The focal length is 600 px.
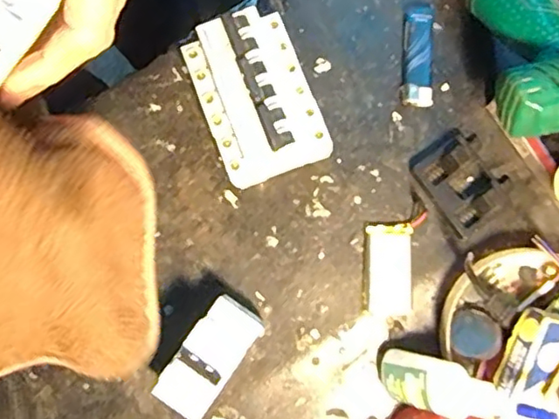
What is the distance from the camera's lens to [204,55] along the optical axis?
437mm

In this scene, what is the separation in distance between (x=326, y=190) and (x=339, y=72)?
99 millimetres

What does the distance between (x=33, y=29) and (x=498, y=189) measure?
335 millimetres

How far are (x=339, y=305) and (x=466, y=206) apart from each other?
123 millimetres

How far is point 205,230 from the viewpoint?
1.544 feet

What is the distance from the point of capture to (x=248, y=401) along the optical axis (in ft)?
1.502

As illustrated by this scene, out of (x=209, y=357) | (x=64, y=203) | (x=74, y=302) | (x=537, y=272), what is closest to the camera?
(x=64, y=203)

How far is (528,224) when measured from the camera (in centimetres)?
45.9

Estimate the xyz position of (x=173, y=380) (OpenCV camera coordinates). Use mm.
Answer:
(-67, 109, 401)

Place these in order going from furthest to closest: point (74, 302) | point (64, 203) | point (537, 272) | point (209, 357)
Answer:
point (537, 272) → point (209, 357) → point (74, 302) → point (64, 203)

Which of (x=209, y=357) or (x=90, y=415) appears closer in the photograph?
(x=209, y=357)

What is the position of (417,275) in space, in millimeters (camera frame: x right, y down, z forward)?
(108, 51, 462)

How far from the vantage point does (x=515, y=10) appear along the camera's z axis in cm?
40.7

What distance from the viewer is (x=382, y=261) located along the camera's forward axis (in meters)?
0.457

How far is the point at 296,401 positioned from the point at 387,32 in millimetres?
298

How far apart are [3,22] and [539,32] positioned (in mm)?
325

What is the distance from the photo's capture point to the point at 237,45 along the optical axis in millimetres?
412

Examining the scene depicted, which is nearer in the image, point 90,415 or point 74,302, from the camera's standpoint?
point 74,302

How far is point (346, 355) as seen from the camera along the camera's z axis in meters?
0.458

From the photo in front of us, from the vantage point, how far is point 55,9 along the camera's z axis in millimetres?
262

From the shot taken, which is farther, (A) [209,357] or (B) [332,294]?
(B) [332,294]

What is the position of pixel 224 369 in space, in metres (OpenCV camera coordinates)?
(-0.034, 0.103, 0.399)

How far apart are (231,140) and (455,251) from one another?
7.54 inches
